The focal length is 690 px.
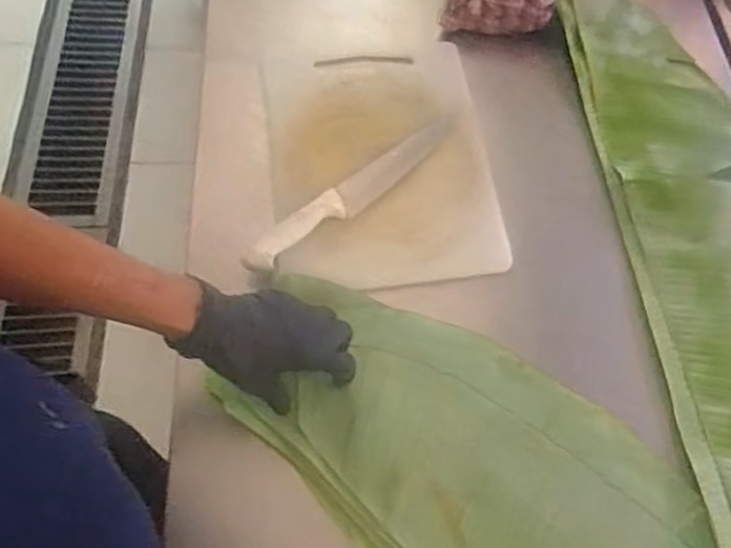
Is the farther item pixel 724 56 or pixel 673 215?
pixel 724 56

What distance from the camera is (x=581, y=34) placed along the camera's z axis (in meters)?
0.861

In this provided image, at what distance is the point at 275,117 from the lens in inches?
32.30

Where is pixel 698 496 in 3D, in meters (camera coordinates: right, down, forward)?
(0.314, 0.210, 0.607)

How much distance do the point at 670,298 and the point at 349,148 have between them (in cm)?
39.7

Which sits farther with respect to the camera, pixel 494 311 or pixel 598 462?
pixel 494 311

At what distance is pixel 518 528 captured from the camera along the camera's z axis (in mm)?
602

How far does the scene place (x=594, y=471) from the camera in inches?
24.53

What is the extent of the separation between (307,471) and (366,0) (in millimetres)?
628

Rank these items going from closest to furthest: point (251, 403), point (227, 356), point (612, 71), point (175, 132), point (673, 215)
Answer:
point (227, 356)
point (251, 403)
point (673, 215)
point (612, 71)
point (175, 132)

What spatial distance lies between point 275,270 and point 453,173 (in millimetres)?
227

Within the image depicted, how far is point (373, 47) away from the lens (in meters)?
0.899

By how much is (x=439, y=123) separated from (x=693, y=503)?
1.641 ft

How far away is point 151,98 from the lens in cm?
196.1

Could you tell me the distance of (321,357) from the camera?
62.0 cm

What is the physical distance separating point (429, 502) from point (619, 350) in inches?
9.76

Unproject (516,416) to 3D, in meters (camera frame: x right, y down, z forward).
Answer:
(0.146, 0.137, 0.649)

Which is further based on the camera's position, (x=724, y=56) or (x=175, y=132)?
(x=175, y=132)

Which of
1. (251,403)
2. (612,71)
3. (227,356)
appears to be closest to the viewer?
(227,356)

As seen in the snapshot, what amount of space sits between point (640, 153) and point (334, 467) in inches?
19.74

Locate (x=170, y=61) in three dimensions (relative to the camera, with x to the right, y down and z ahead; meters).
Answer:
(-0.498, -0.564, 1.951)

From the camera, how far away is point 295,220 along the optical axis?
0.735 metres

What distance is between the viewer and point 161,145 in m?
1.922
